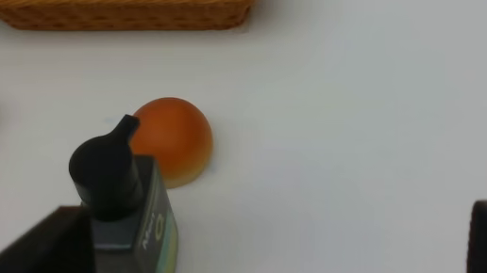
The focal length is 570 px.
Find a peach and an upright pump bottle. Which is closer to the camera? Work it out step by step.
Peach: pixel (172, 138), depth ≈ 40.7 cm
Upright pump bottle: pixel (132, 235), depth ≈ 29.1 cm
Comparison: 29.1 < 40.7
Answer: upright pump bottle
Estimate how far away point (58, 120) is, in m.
0.48
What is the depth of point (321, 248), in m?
0.40
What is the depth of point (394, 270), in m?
0.39
